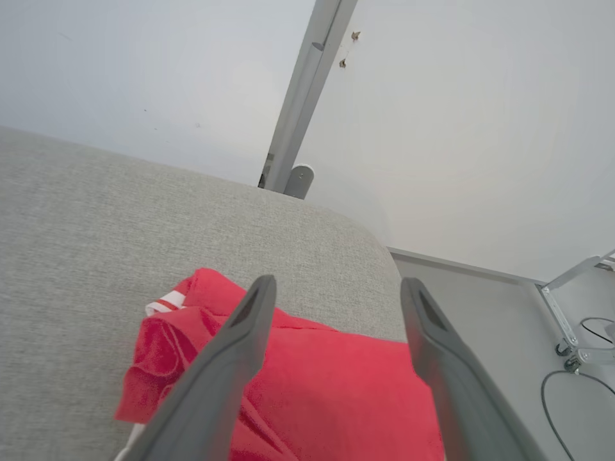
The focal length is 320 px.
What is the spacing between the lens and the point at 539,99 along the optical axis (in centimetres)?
51.5

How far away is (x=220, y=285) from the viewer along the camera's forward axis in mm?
233

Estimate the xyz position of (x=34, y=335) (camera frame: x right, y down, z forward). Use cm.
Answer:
(-15.6, 6.1, 18.7)

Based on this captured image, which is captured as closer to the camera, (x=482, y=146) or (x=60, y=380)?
(x=60, y=380)

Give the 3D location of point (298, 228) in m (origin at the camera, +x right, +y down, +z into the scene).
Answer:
(-0.009, -0.002, 0.340)

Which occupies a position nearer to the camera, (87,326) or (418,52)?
(87,326)

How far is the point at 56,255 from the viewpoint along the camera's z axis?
0.223 metres

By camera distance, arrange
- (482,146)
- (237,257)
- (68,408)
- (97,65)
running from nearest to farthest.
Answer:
1. (68,408)
2. (237,257)
3. (97,65)
4. (482,146)

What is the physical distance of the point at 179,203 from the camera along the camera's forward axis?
0.300 meters

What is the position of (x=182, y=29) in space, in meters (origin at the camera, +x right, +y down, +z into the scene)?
(-0.142, -0.230, 0.364)

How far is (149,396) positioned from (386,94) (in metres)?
0.511

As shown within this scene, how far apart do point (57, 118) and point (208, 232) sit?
0.304 meters

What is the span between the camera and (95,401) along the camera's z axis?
0.179 m

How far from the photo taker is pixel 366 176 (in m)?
0.631

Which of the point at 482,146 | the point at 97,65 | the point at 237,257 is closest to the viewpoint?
the point at 237,257

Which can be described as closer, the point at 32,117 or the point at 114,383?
the point at 114,383

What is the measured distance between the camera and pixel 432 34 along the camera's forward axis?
1.477 feet

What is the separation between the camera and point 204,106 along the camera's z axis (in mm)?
435

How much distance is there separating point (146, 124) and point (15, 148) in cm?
18.5

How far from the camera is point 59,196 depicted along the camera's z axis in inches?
10.11

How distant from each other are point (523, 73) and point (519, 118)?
0.083 m

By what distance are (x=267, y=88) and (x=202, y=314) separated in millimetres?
341

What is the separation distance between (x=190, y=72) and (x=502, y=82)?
0.483 metres
